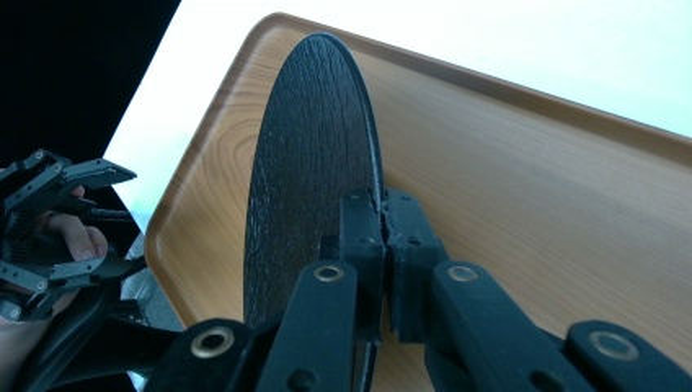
The depth of the spot at (452,141) is 207 mm.
Looking through the camera, the spot at (441,38) is about 231 mm away.
From where the picture was taken, the spot at (301,240) is about 183 mm away.
The spot at (328,296) is at a depth of 66 mm.
The spot at (452,141) and the spot at (208,93) are 278 mm apart.
Relative to the camera, the spot at (614,298) sits at a depth of 151 mm.
A straight line from the spot at (301,240) to the spot at (139,100) would be 401 mm long.
In this image, the depth of the spot at (139,100) is roughly 462 mm.
